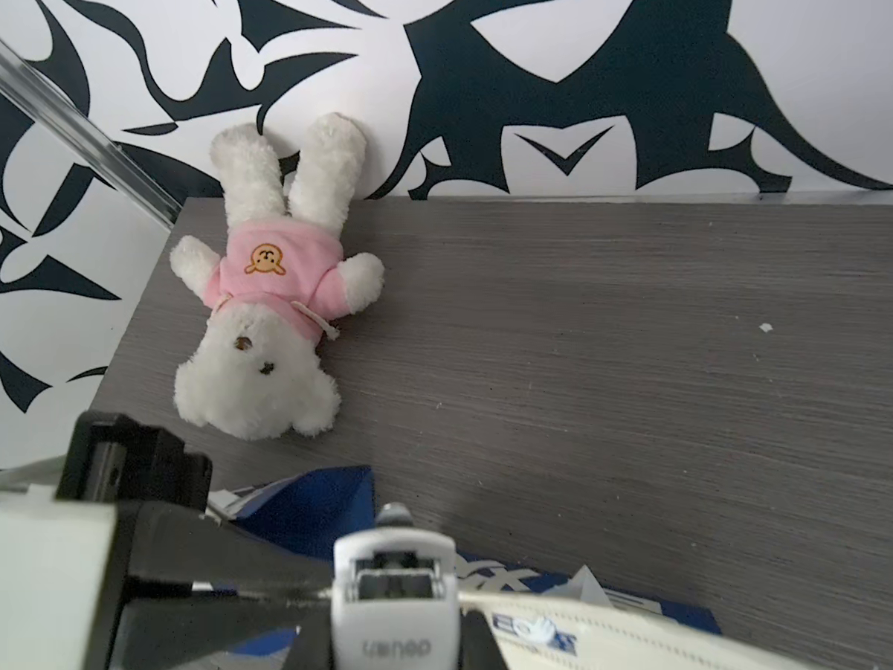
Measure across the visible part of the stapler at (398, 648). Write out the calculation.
Actual size: about 2.0 cm
Edges: (332, 648), (459, 648)
Size in the image = 459 - 332 = 127 px
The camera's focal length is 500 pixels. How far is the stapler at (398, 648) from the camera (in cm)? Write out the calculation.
Depth = focal length * actual size / size in the image = 500 * 2.0 / 127 = 7.9 cm
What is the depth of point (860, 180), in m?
0.391
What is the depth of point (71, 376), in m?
0.686
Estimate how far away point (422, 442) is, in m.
0.452
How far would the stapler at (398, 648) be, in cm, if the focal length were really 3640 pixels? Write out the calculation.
Depth = focal length * actual size / size in the image = 3640 * 2.0 / 127 = 57.3 cm
